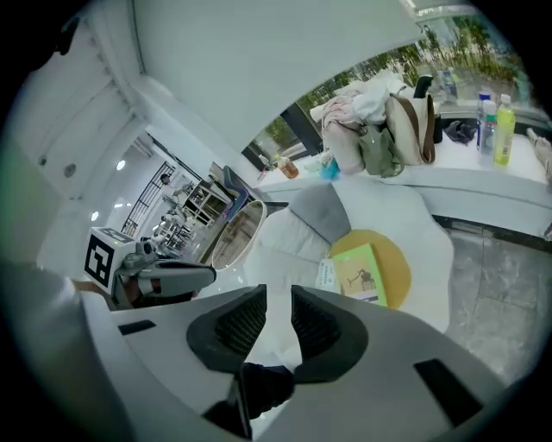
Q1. Pick the farther one: the book or pixel x=287, y=134.
A1. I think pixel x=287, y=134.

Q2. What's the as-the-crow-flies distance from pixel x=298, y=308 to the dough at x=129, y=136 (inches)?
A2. No dough in view, so I can't say.

